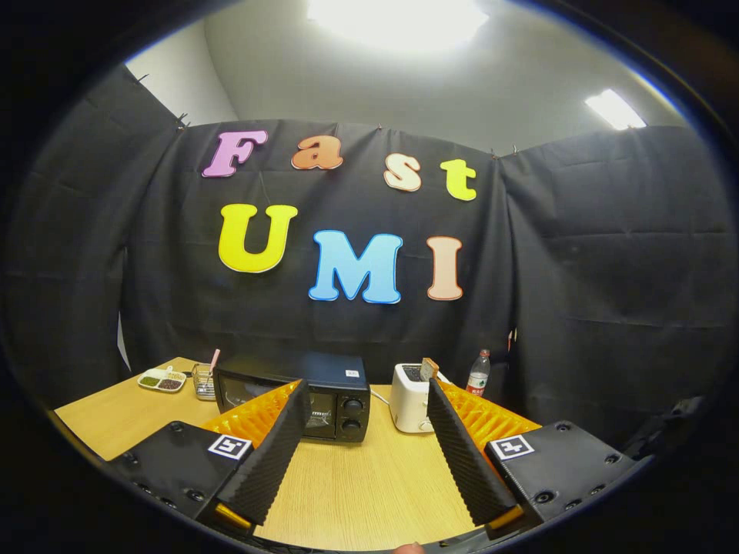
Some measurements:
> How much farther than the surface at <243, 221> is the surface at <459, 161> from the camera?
246 mm
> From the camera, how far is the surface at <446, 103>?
1279 mm
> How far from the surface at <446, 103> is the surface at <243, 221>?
1565 mm
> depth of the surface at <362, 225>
1000 mm
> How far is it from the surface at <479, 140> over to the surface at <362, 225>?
1088 mm
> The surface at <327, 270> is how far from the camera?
943 mm
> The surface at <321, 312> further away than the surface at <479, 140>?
no
